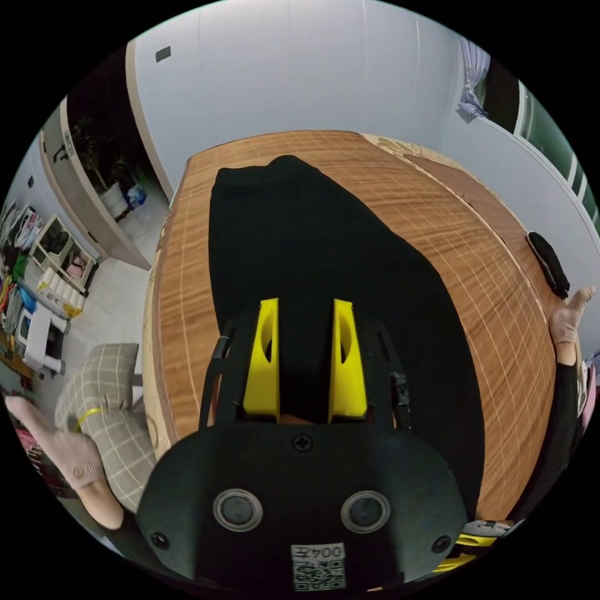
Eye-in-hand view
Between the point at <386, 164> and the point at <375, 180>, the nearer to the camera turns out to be the point at <375, 180>.
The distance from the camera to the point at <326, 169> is 39 cm.
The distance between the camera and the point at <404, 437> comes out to 4 cm.
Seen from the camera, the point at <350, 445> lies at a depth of 4 cm.
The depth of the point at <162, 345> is 17 cm.
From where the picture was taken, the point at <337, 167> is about 40 cm away.
